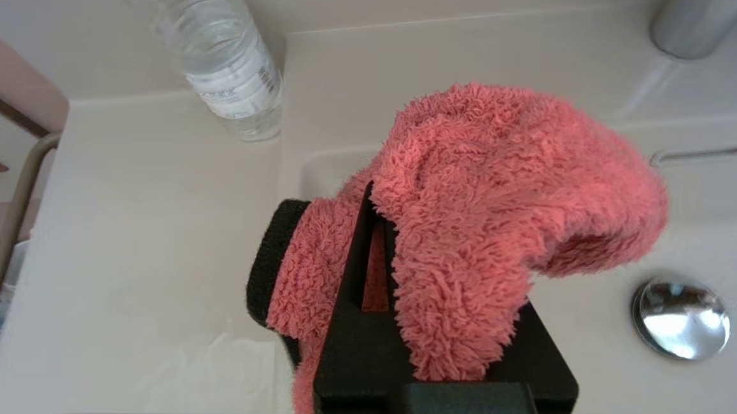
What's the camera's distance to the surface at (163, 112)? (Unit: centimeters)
That's 40.4 cm.
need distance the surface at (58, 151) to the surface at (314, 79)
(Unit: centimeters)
I'd say 26.9 cm.
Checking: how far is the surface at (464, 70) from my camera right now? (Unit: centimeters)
Estimated at 33.4 cm.
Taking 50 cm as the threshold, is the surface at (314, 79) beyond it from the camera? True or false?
false
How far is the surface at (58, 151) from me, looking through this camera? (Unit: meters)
Approximately 0.403 m.
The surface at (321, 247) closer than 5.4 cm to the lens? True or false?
false
